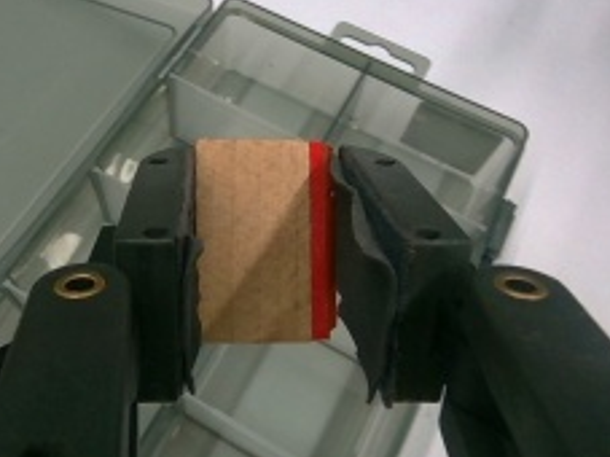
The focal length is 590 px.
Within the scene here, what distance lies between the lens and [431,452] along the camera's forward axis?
21.3 cm

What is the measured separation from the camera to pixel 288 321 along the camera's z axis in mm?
99

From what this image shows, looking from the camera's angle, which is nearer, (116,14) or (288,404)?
(288,404)

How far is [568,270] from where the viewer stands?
0.253m

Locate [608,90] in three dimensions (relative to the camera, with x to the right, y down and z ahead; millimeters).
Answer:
(143, -66, 298)

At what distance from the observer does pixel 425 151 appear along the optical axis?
26.0cm

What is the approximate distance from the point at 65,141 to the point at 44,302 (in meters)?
0.186

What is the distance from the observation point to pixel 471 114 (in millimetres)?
233

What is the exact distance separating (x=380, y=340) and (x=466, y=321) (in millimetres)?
13

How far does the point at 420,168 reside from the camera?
262 mm

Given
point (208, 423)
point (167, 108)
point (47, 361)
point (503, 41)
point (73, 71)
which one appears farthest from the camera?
point (503, 41)

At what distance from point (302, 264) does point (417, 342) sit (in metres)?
0.024

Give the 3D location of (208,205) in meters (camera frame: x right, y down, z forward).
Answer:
(-0.016, -0.004, 0.094)

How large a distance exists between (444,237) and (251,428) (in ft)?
0.481

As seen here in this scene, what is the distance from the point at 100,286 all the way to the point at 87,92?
0.656 feet

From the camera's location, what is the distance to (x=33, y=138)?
9.18 inches

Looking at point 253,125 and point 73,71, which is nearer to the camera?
point 253,125

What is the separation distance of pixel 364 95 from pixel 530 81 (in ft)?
0.315

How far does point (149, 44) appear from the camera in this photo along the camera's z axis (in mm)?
258

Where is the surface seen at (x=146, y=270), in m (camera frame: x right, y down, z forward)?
(-0.021, 0.006, 0.075)

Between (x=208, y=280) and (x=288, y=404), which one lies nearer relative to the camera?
(x=208, y=280)

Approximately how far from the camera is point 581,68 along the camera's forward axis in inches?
11.88

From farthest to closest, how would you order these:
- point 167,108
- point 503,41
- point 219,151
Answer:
point 503,41, point 167,108, point 219,151
